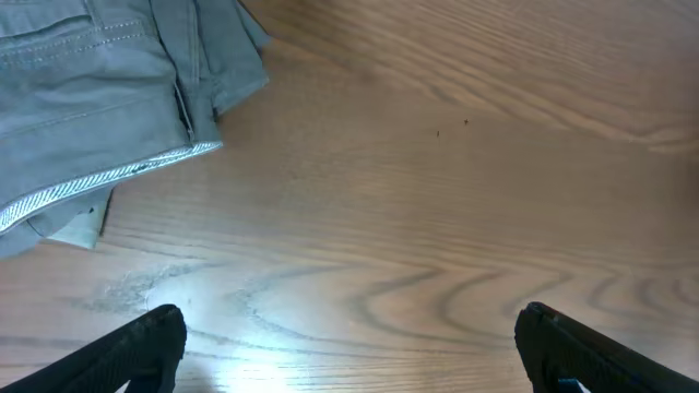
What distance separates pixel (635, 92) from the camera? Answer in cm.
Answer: 47.6 cm
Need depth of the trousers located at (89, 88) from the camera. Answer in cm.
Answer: 22.1 cm
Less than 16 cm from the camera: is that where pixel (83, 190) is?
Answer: no
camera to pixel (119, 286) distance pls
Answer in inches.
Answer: 11.2 in
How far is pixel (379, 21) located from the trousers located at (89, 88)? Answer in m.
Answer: 0.254 m
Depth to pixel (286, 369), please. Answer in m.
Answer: 0.334 m
